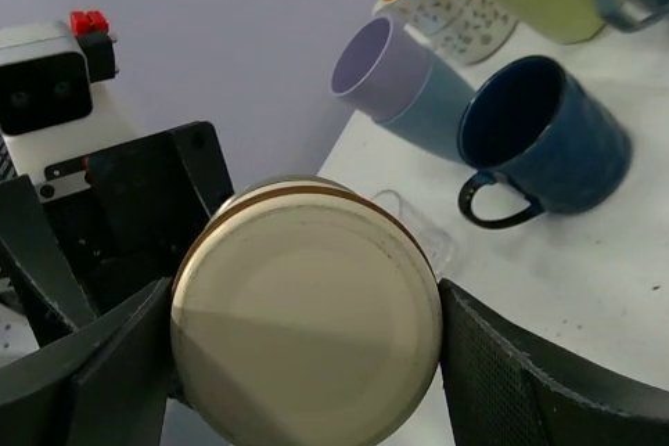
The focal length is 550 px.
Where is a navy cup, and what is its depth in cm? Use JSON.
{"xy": [568, 135], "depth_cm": 33.9}
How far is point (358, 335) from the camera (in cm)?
12.0
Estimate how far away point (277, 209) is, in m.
0.12
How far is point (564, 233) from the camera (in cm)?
39.4
